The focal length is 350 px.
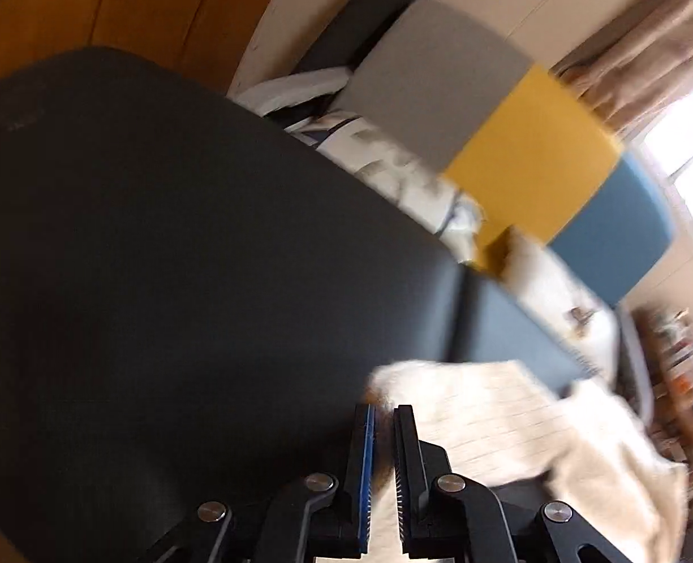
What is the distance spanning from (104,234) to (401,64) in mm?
893

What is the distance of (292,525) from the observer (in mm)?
60

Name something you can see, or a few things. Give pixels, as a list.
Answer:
- cream sweater [517, 422]

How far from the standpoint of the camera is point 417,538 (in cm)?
6.2

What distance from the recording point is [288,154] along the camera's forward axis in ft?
1.501

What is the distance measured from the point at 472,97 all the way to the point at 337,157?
0.465m

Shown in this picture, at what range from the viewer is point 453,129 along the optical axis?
891 mm

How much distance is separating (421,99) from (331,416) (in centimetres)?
90.3

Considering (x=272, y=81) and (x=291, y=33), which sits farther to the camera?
(x=291, y=33)

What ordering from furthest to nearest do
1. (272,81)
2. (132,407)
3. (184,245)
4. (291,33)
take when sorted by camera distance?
(291,33)
(272,81)
(184,245)
(132,407)

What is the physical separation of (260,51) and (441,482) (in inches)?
60.12

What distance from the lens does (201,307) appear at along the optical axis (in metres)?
0.268

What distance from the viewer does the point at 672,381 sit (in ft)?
2.879

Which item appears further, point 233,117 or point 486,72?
point 486,72

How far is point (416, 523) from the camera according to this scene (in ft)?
0.216

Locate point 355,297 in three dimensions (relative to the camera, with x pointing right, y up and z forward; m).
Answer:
(0.009, -0.016, 0.353)

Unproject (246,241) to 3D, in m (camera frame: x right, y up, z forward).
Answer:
(-0.098, 0.041, 0.333)

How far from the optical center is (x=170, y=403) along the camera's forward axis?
0.691 ft
